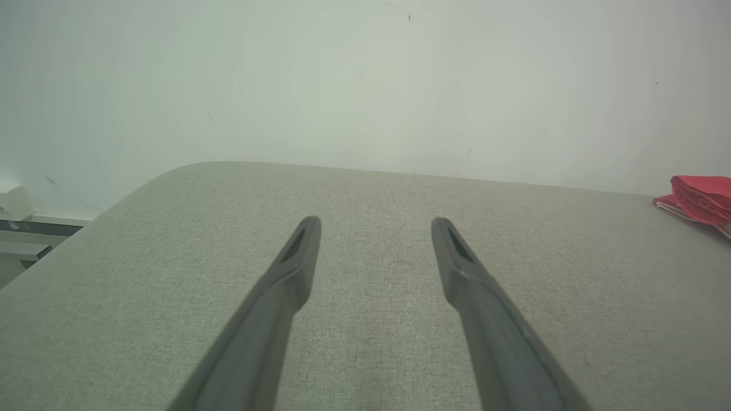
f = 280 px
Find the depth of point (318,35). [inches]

21.1 inches

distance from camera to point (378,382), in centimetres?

18.6 centimetres

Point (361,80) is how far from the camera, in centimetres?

58.0 centimetres

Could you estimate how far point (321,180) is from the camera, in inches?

16.7 inches

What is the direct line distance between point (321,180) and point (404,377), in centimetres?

30.3 centimetres

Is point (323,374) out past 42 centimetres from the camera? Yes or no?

No

